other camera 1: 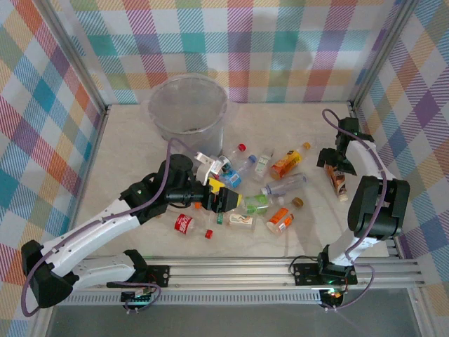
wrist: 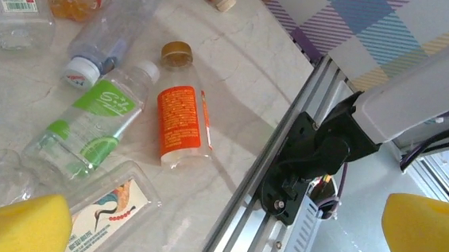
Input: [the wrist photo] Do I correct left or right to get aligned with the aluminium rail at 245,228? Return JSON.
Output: {"answer": "right"}
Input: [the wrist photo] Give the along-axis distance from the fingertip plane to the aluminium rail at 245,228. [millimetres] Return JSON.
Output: {"answer_mm": 214}
